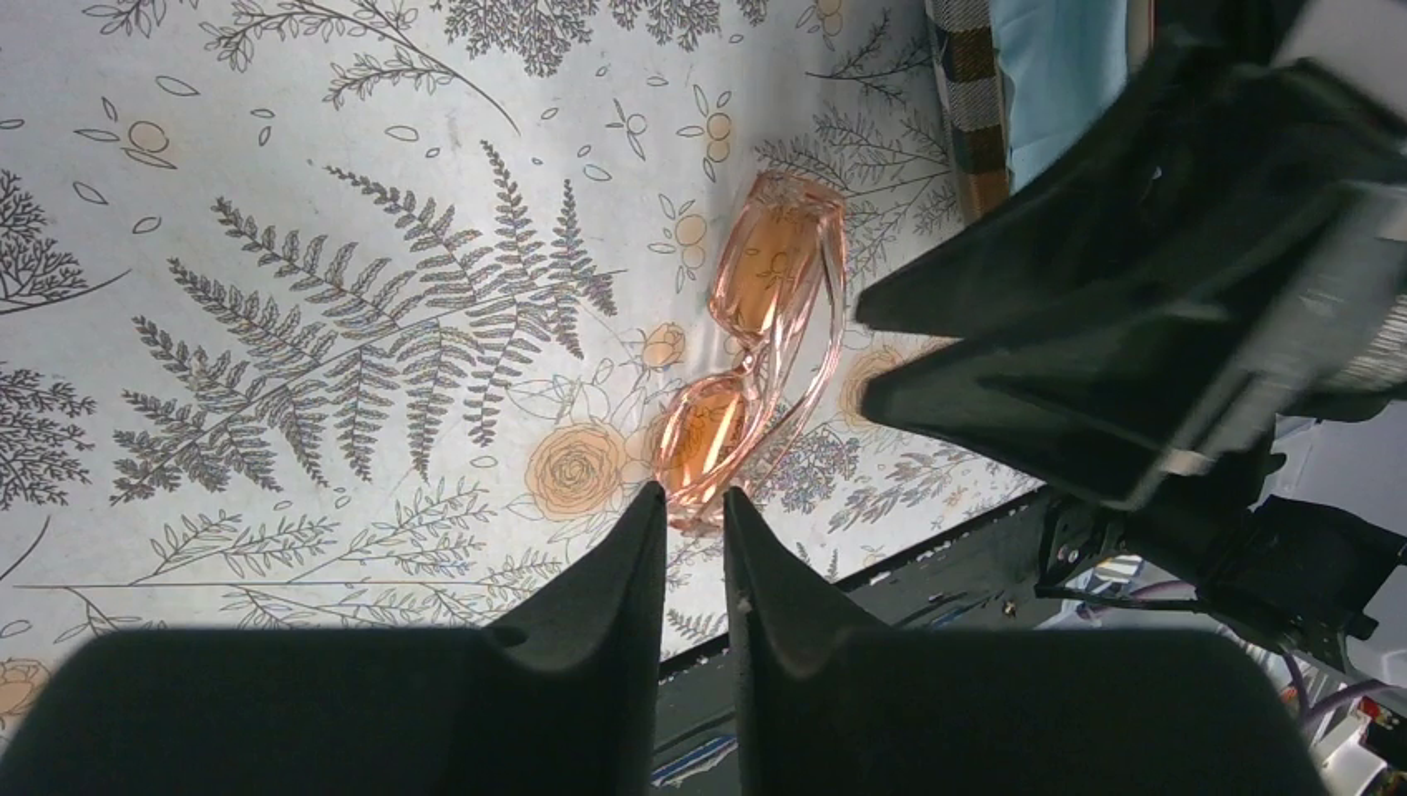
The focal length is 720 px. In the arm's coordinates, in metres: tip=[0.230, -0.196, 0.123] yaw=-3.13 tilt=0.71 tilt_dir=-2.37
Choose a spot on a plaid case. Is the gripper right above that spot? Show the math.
Plaid case: at (979, 83)
Where the gripper would land: (516, 344)
Error right in the image ≈ 0.172 m
Error up in the image ≈ 0.083 m
Image right, in the arm's axes = (cos(yaw), sin(yaw)) = (cos(-3.13), sin(-3.13)) = (-1.000, -0.012)
Image up, in the arm's axes = (-sin(yaw), cos(yaw)) = (0.012, -1.000)
Move = error right * image right + error up * image up = 0.172 * (-1.000, -0.012) + 0.083 * (0.012, -1.000) = (-0.171, -0.085) m
New position = tip + move = (0.230, -0.196) + (-0.171, -0.085) = (0.059, -0.281) m
Distance to move = sqrt((-0.171)^2 + (-0.085)^2) = 0.191 m
Lined up (within 0.02 m)? 0.191 >= 0.02, so no
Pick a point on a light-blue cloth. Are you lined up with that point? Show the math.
Light-blue cloth: at (1057, 37)
Where the gripper would land: (516, 344)
Error right in the image ≈ 0.223 m
Error up in the image ≈ 0.101 m
Image right, in the arm's axes = (cos(yaw), sin(yaw)) = (cos(-3.13), sin(-3.13)) = (-1.000, -0.012)
Image up, in the arm's axes = (-sin(yaw), cos(yaw)) = (0.012, -1.000)
Move = error right * image right + error up * image up = 0.223 * (-1.000, -0.012) + 0.101 * (0.012, -1.000) = (-0.222, -0.104) m
New position = tip + move = (0.230, -0.196) + (-0.222, -0.104) = (0.008, -0.300) m
Distance to move = sqrt((-0.222)^2 + (-0.104)^2) = 0.245 m
Lined up (within 0.02 m)? 0.245 >= 0.02, so no
